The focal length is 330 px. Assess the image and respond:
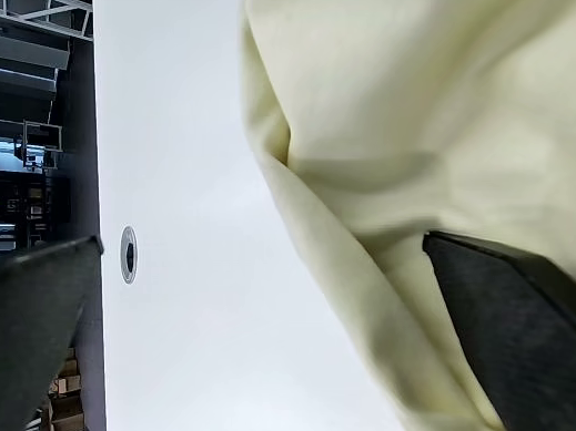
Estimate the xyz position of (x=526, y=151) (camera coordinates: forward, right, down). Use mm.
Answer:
(76, 53, -14)

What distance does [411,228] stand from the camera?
0.099 metres

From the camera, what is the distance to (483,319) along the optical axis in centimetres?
6.8

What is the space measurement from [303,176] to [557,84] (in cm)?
6.0

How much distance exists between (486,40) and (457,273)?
0.179 feet

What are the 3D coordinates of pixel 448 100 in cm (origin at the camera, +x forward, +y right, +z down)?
(8.7, 4.1, -2.9)

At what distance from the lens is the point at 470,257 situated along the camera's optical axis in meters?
0.072

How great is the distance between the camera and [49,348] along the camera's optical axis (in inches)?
2.73

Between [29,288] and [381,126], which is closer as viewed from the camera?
[29,288]

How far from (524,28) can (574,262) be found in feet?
0.170

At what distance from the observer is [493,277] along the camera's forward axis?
65mm

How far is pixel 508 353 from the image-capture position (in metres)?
0.061

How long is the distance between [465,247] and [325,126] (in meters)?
0.052

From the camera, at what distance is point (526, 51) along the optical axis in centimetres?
7.6

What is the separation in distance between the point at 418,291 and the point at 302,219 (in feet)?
0.119

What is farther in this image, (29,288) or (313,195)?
(313,195)

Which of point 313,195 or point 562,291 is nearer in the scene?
point 562,291

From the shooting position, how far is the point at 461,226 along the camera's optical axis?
0.091 metres

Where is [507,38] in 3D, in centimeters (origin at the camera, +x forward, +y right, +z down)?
(7.9, 5.0, -4.0)

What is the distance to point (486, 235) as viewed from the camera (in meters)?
0.086
